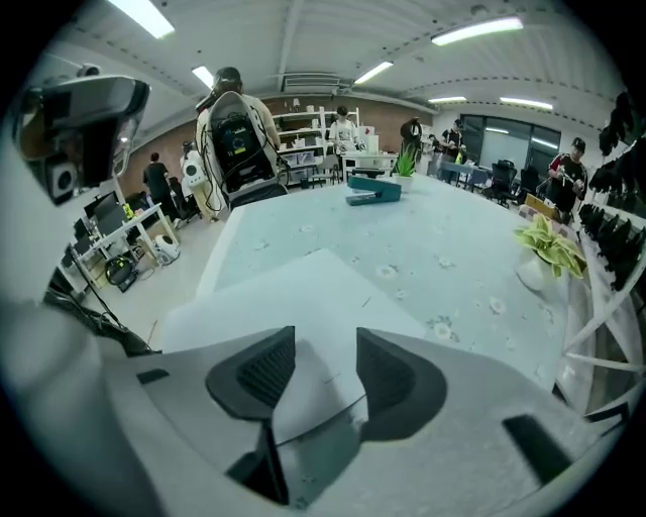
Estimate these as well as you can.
What depth does the camera see the paper at (x=302, y=293) at? Round it. Don't use digits.

six inches

What's the depth to the surface at (x=311, y=252)? Round it. Don't use digits.

eight inches

What distance is the surface at (x=282, y=296) from the camera at? Round it. Don't use digits.

six inches

Estimate the camera's range to the surface at (x=190, y=265). Round it. Don't use digits.

sixty-one inches

distance from camera to the surface at (x=362, y=190)? Round it. Don't use digits.

thirteen inches

What's the depth of the surface at (x=312, y=136) in this frame? Round it. Don't use digits.

one hundred thirty inches

depth check: the surface at (x=253, y=207) vs the surface at (x=301, y=392), which is farther

the surface at (x=253, y=207)

What's the length of the vector from the paper at (x=302, y=293) to the surface at (x=311, y=252)? Round it. Don't use digits.

three inches

